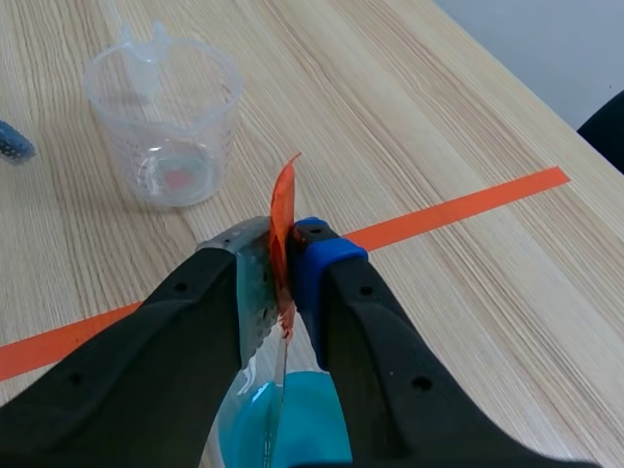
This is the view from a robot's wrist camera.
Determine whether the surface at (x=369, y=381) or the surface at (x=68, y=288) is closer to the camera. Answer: the surface at (x=369, y=381)
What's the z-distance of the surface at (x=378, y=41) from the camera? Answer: 51.5 cm
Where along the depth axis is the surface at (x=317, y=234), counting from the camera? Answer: 11.4 cm
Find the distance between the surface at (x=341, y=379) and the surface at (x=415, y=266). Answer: 25.3 cm
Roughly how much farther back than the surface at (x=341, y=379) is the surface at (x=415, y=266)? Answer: 24.3 cm
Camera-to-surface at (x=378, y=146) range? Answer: 41.0 cm
